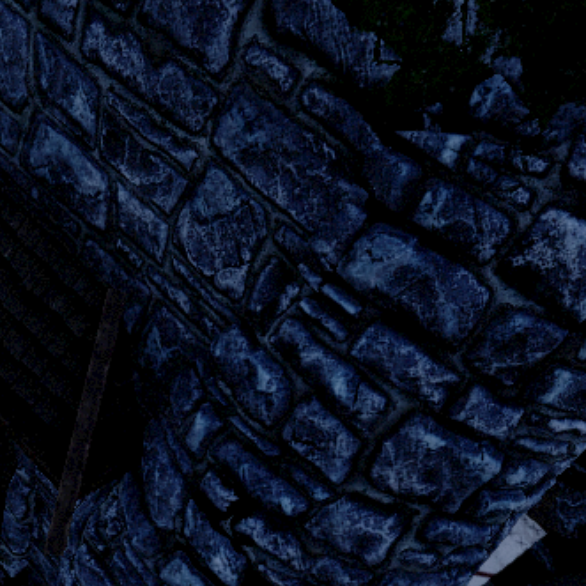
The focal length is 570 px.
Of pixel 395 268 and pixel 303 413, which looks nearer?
pixel 395 268

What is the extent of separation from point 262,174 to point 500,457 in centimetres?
237

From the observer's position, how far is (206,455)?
433 cm

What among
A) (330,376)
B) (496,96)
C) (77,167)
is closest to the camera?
(496,96)

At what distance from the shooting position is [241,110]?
393 centimetres

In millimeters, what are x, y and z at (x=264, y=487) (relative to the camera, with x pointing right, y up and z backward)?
(-207, -1425, -3941)

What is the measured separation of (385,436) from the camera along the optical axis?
11.7 ft

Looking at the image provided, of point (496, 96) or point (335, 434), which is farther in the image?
point (335, 434)

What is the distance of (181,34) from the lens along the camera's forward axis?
13.4ft

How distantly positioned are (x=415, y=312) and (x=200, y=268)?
181 centimetres

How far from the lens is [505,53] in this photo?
2.98 meters

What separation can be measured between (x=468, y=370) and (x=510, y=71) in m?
1.52

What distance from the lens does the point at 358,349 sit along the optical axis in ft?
11.5

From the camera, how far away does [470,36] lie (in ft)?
10.0

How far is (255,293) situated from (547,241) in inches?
78.2

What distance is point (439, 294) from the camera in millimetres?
3237

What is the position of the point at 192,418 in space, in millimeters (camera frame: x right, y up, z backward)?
(-824, -1038, -4504)

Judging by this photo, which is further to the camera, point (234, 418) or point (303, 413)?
point (234, 418)

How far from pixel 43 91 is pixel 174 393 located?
8.88 ft

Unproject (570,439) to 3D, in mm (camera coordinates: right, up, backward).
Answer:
(1750, -933, -3466)

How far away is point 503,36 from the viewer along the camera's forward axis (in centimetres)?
297

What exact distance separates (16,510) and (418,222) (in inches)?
258

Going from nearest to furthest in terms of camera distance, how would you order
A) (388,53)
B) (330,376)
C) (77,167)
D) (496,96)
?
(496,96)
(388,53)
(330,376)
(77,167)
